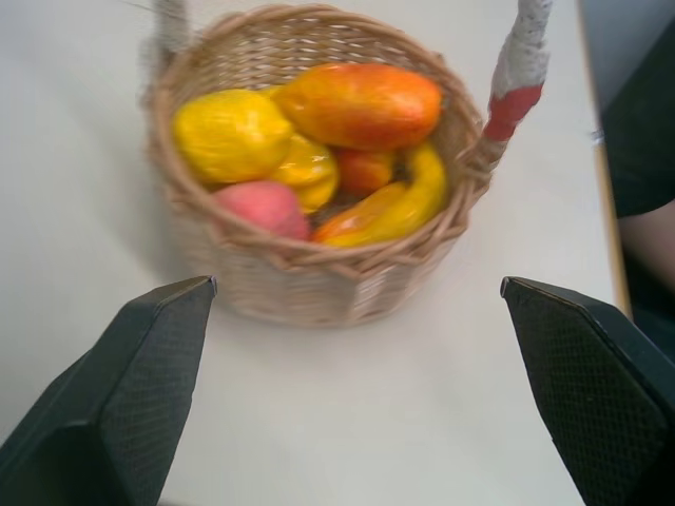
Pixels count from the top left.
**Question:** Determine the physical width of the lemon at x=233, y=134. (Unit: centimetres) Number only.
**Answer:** 6.6

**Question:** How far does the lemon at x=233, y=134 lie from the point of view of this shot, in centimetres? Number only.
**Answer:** 22.2

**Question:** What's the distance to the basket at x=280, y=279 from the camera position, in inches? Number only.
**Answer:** 8.2

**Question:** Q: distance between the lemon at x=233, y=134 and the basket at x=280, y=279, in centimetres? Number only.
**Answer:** 8.3

